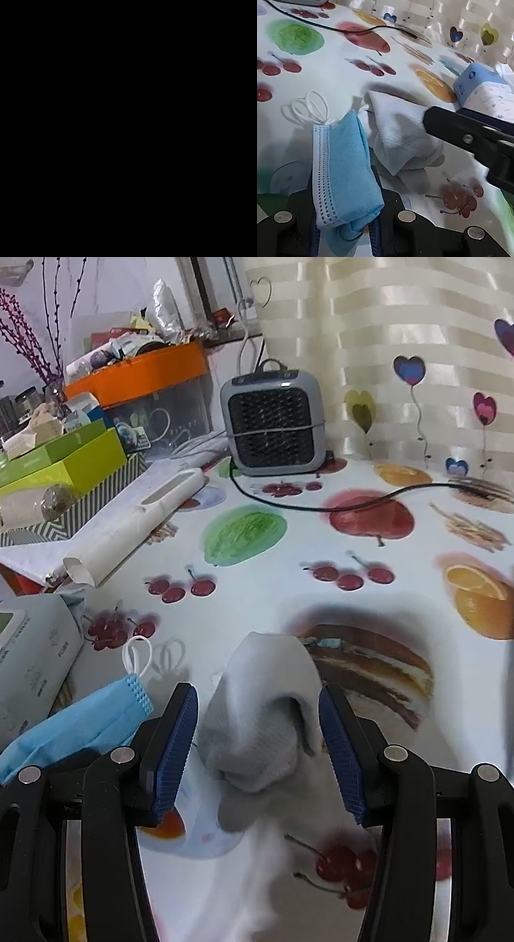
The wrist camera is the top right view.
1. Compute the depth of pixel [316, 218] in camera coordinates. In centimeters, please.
7.9 centimeters
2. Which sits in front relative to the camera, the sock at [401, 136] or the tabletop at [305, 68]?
the sock
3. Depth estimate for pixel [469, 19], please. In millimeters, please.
620 millimeters
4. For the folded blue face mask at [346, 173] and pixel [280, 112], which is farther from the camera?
pixel [280, 112]
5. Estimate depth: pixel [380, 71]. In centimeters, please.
30.4 centimeters
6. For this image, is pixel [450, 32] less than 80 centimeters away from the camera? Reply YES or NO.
YES
